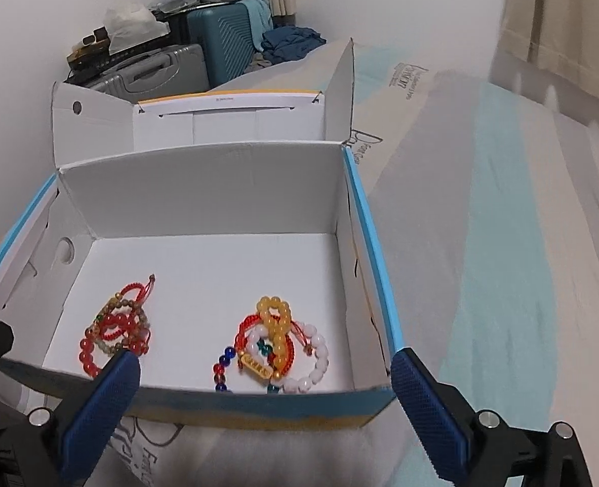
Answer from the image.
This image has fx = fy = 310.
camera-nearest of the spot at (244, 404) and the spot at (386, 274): the spot at (244, 404)
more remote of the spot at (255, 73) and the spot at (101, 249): the spot at (255, 73)
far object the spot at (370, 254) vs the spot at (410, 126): the spot at (410, 126)
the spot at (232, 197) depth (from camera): 33.3 centimetres
